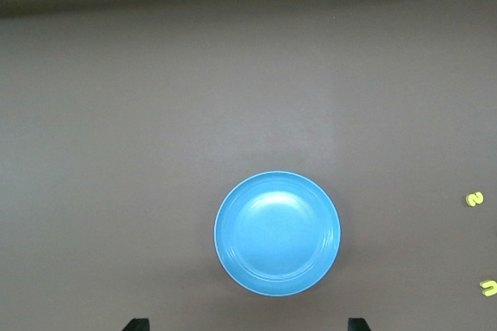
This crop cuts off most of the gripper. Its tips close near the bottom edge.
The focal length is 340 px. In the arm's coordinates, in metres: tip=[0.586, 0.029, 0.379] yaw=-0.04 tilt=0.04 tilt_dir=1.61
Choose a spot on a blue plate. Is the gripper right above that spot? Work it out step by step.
Blue plate: at (277, 227)
Where the gripper would land: (265, 226)
Offset right in the picture ≈ 0.019 m
Offset up in the picture ≈ -0.002 m
Picture right, in the arm's axes = (cos(yaw), sin(yaw)) = (cos(-0.04), sin(-0.04)) = (0.999, -0.040)
Picture up, in the arm's axes = (-sin(yaw), cos(yaw)) = (0.040, 0.999)
Move = offset right · picture right + offset up · picture up = 0.019 · (0.999, -0.040) + (-0.002) · (0.040, 0.999) = (0.019, -0.003) m
New position = tip + move = (0.586, 0.029) + (0.019, -0.003) = (0.605, 0.026) m
Distance to move = √(0.019² + (-0.003)²) = 0.019 m
Lined up (within 0.02 m)? 0.019 < 0.02, so yes
